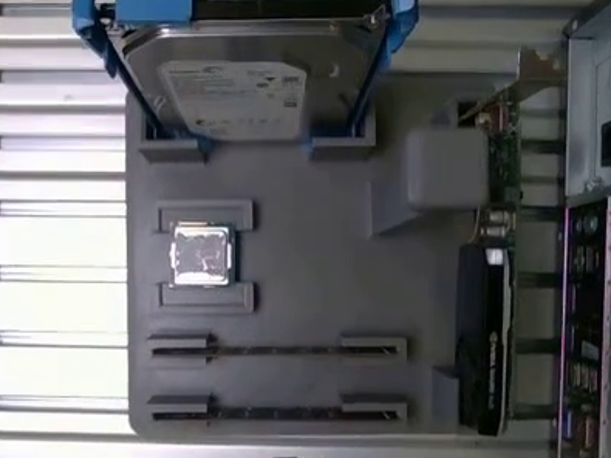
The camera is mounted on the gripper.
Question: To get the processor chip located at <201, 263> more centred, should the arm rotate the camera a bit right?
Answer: no

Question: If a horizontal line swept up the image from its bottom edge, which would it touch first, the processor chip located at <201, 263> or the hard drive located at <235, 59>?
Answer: the processor chip

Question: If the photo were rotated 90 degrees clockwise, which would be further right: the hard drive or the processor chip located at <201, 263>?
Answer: the hard drive

